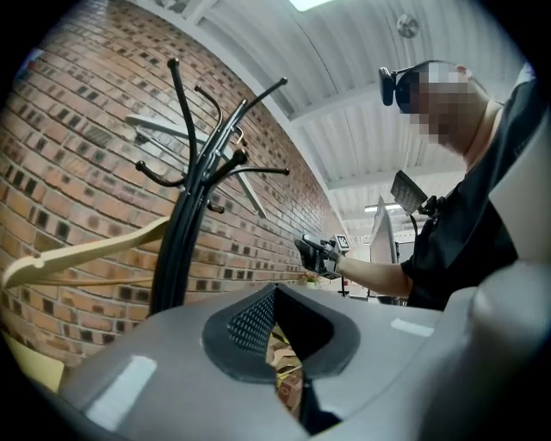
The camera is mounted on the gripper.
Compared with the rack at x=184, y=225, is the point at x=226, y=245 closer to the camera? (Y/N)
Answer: N
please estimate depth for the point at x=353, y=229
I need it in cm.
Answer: 421.2
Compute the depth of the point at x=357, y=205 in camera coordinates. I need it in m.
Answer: 3.069
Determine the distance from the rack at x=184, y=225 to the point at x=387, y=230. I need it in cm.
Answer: 92.7
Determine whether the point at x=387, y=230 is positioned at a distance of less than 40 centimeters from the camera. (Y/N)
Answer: N
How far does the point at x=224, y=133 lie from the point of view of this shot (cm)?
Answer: 25.7
